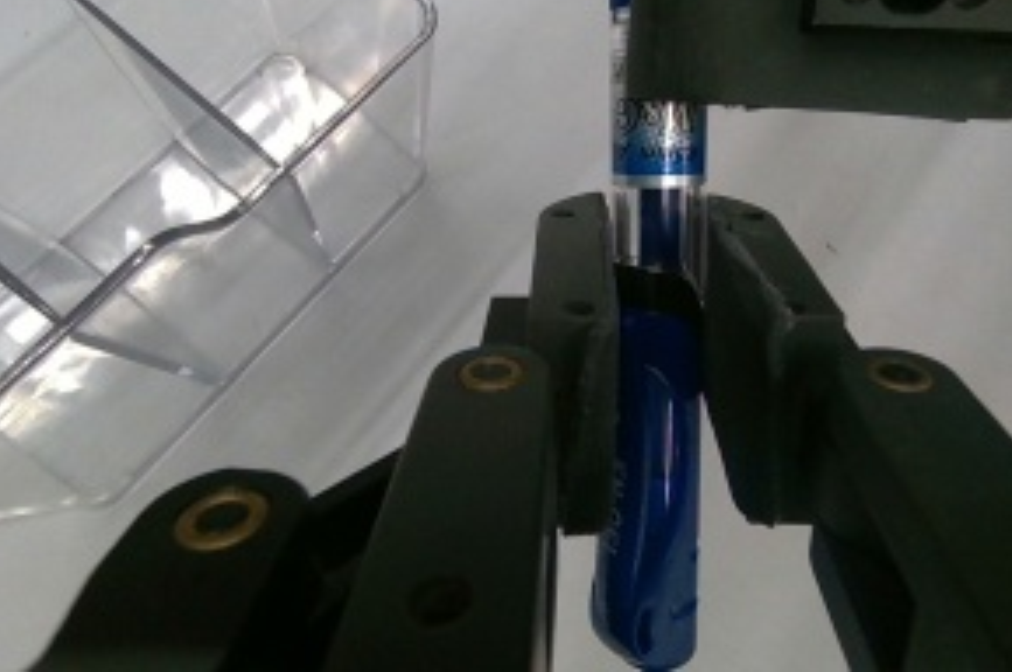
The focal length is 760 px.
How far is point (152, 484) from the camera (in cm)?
19.2
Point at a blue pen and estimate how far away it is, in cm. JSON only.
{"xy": [642, 607], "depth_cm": 10.1}
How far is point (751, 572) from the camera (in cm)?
22.1
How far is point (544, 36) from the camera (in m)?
0.249
